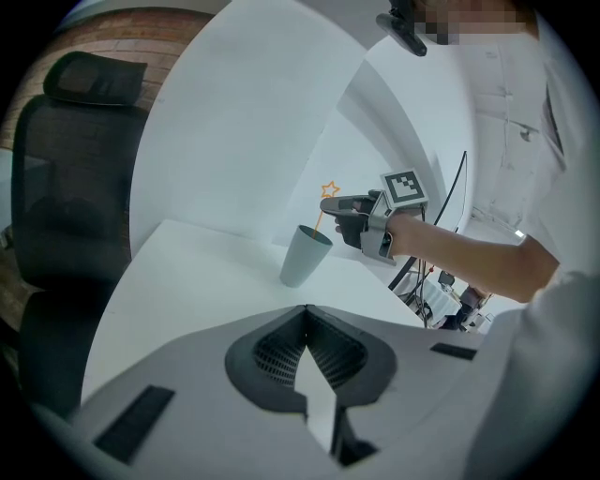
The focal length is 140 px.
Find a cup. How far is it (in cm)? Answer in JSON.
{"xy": [304, 258], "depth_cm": 26.3}
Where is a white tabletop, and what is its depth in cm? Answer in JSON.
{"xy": [188, 271], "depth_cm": 20.1}
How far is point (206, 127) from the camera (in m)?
0.226
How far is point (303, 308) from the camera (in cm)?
10.0
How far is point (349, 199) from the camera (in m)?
0.245
